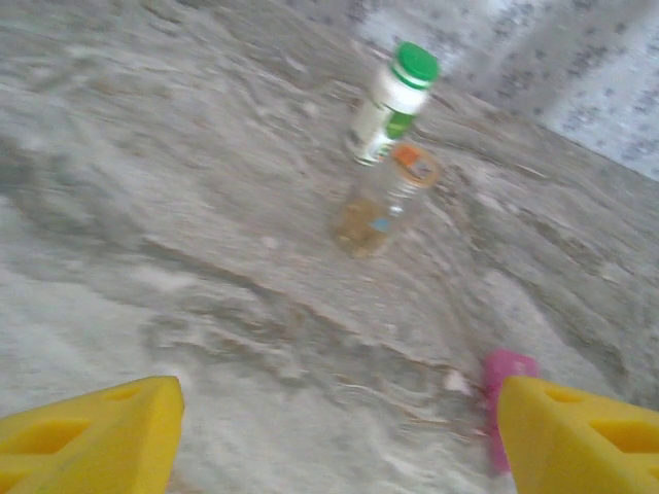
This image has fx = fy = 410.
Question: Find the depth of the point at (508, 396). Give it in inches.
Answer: 3 in

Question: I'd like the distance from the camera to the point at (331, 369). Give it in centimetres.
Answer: 28 cm

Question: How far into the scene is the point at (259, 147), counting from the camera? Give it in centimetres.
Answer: 36 cm

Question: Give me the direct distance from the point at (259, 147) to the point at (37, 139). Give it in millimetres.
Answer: 163 mm

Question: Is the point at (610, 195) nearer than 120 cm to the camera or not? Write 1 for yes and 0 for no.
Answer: 1

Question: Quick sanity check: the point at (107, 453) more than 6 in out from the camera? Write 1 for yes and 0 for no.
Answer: 0

